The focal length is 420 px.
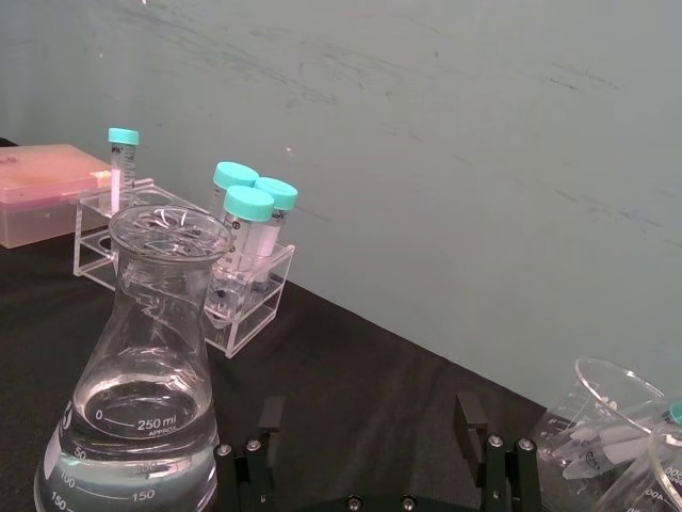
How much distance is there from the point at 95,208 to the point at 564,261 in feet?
2.020

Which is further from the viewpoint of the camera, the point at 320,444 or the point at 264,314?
the point at 264,314

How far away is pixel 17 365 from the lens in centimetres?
26.9

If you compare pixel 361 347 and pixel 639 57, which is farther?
pixel 639 57

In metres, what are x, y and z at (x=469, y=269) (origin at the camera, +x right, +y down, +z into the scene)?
(0.211, 0.020, 0.685)

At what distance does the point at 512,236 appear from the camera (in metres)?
0.646

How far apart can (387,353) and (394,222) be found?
0.340 metres

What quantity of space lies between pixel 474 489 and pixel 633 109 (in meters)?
0.517

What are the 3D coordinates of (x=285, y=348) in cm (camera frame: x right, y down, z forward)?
(-4.8, 7.9, 36.5)

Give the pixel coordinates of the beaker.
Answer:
[137,364]

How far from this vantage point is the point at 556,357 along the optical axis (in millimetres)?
685

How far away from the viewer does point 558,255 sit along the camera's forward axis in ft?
2.076

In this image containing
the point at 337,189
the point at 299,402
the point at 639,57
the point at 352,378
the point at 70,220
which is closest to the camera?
the point at 299,402

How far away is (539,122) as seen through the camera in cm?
58.3

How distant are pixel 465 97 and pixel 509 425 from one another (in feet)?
1.460

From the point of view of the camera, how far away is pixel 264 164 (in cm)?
74.5

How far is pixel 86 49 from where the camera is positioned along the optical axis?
0.791 meters

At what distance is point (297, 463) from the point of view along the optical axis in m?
0.284
